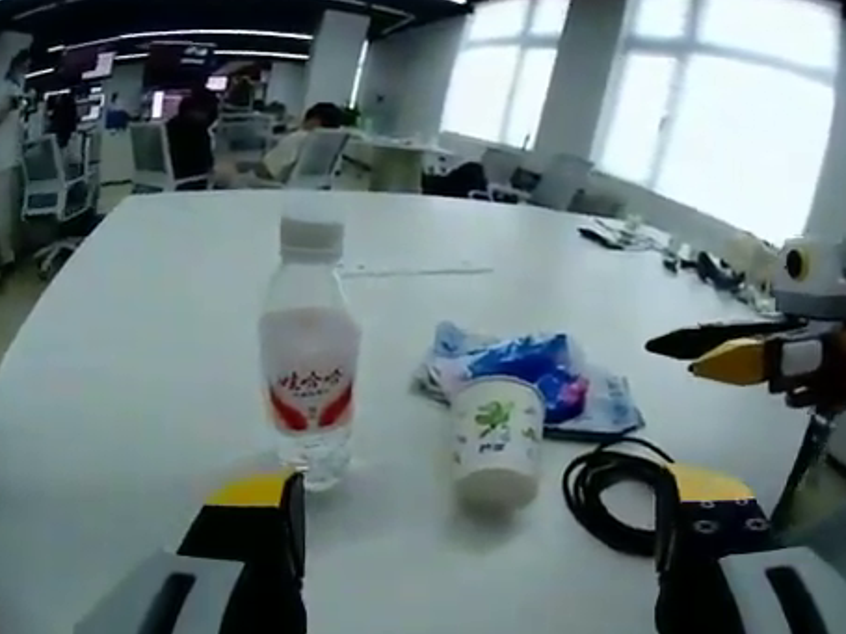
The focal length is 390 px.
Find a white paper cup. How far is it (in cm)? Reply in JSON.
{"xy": [497, 411], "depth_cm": 26.2}
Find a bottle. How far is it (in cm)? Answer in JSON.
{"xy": [307, 324], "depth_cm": 17.9}
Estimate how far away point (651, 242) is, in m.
1.414
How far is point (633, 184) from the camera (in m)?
2.556
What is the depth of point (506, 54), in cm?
351.0
